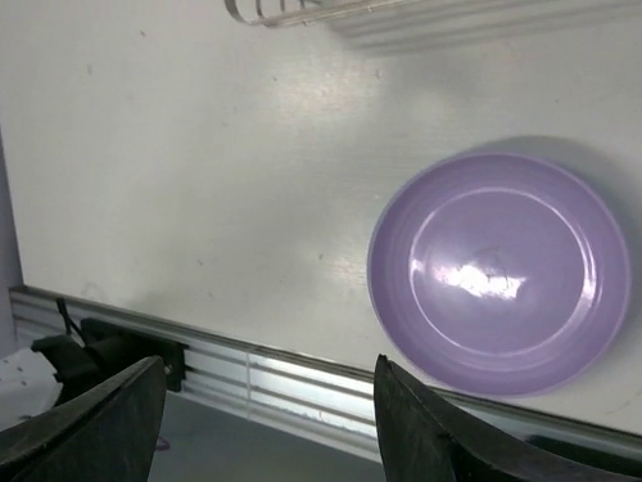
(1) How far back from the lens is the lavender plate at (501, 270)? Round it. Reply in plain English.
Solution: I'd estimate 42 cm.
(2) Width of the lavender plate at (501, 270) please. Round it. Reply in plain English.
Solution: It measures about 20 cm.
